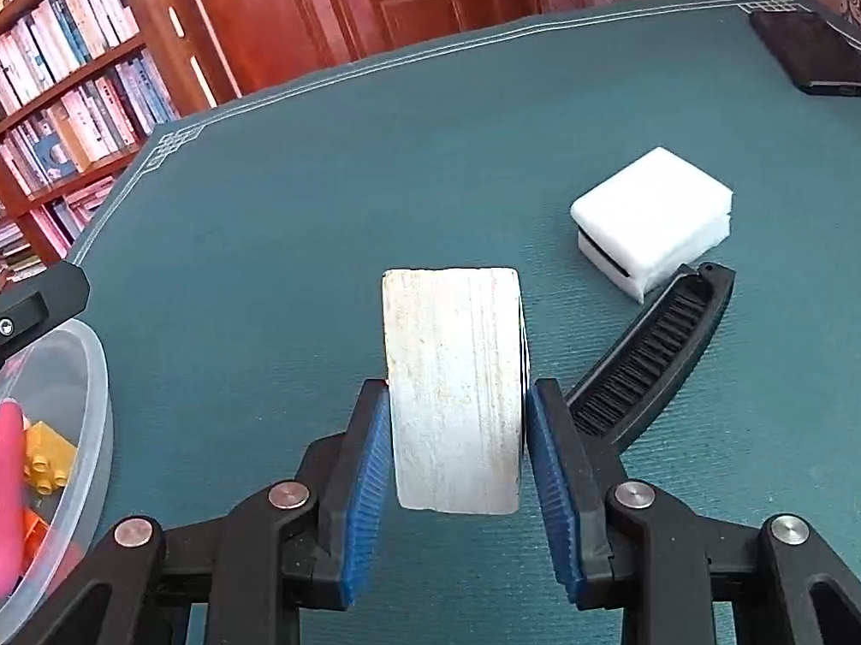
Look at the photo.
- How wide does the hand have to open to take the white block at (452, 328)?
- 30 mm
- The white block at (452, 328) to the bookshelf at (104, 65), how far?
- 1322 mm
- Hey, which is nearer the camera, the white block at (452, 328) or the bookshelf at (104, 65)?
- the white block
